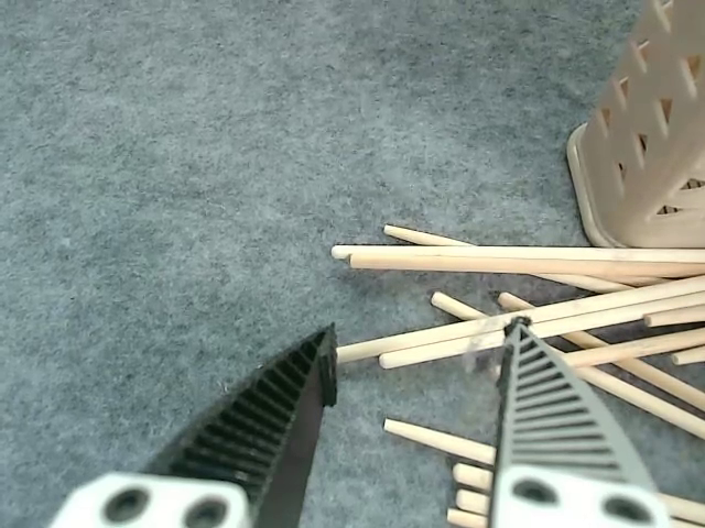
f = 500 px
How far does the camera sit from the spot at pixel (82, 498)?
That's 73 millimetres.

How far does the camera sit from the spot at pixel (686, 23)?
That's 141 millimetres.

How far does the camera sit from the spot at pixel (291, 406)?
That's 101 millimetres.

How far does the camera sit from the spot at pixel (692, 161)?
That's 145 millimetres.

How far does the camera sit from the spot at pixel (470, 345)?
That's 174 millimetres.

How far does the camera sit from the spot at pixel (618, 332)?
That's 183 millimetres.

